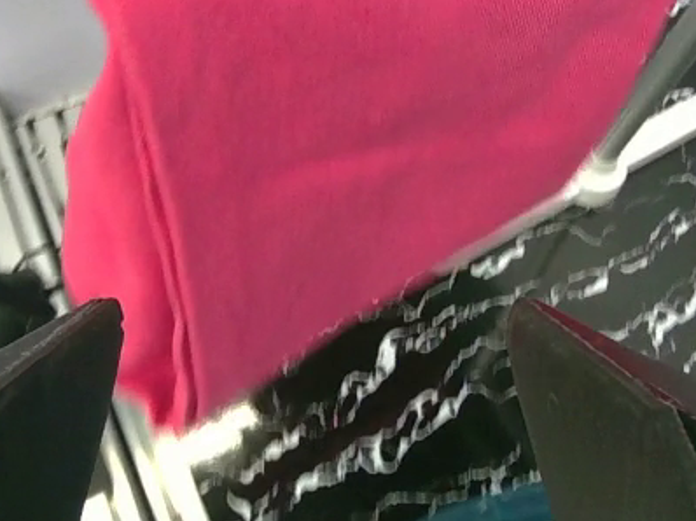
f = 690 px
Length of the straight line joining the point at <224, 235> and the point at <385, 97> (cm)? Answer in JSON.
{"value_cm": 6.9}
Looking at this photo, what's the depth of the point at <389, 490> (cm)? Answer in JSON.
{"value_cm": 51.0}
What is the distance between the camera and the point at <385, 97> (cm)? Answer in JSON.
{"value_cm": 22.1}
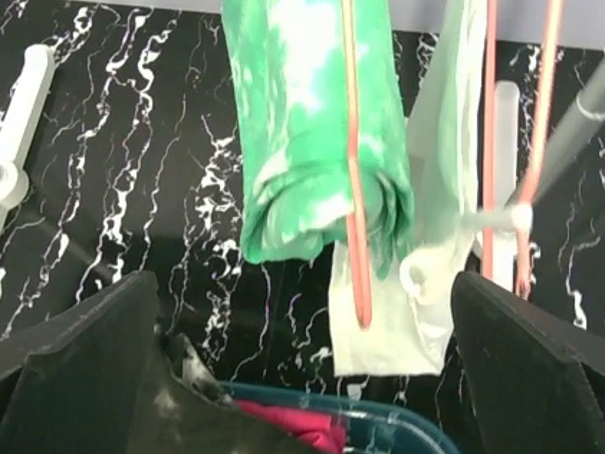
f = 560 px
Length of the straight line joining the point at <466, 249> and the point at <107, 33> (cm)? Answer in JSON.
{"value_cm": 58.8}
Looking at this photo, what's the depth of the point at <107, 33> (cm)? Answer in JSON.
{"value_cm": 72.4}
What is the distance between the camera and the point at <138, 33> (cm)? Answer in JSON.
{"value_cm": 72.2}
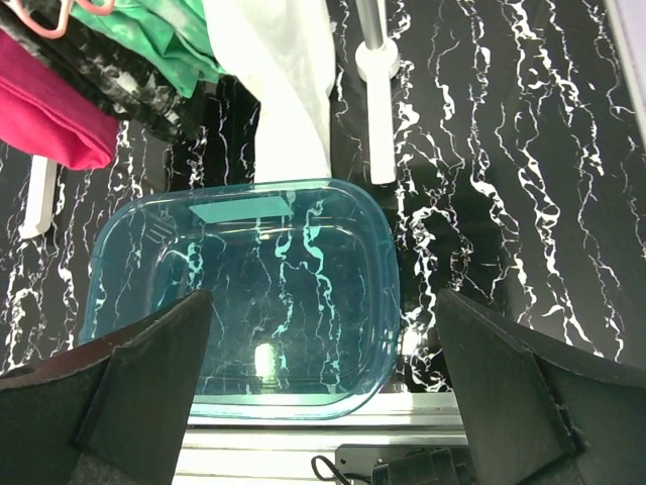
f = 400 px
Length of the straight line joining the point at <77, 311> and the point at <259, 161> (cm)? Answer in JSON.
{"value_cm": 34.4}
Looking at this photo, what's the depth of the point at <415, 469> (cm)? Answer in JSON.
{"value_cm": 31.2}
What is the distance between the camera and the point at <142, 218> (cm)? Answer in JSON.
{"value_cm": 49.8}
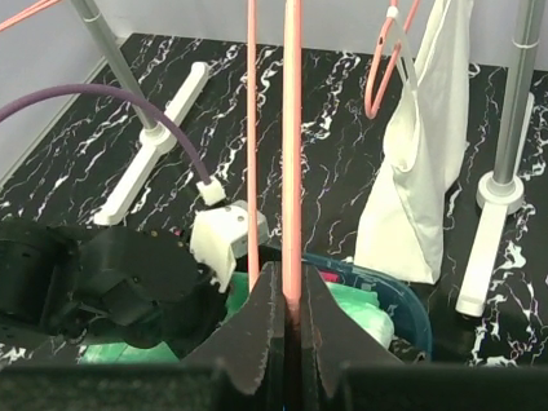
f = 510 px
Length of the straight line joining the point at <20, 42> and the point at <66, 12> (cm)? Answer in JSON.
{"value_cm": 13.2}
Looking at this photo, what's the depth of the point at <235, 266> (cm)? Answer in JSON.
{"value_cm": 43.9}
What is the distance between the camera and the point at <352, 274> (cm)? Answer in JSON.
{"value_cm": 56.4}
